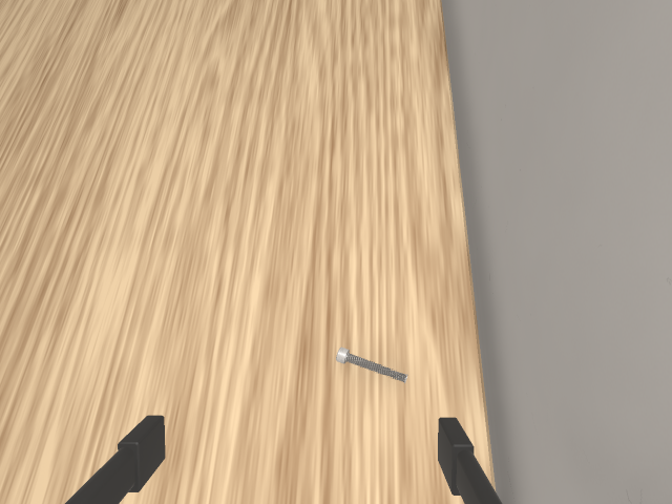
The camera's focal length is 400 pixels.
The distance from the camera to the bolt near (366,364) is 244 mm.
The spot at pixel (417,433) has a depth from the camera of 230 mm.
The z-distance from the camera to the spot at pixel (551,348) is 157 mm.
The 3D distance between the spot at pixel (163,261) and the bolt near (366,364) comes to 173 mm.
The estimated depth of the spot at pixel (260,179) from the camera is 326 mm.
Between the spot at pixel (249,446) and the spot at pixel (50,375), the nearer to the camera turns out to be the spot at pixel (249,446).
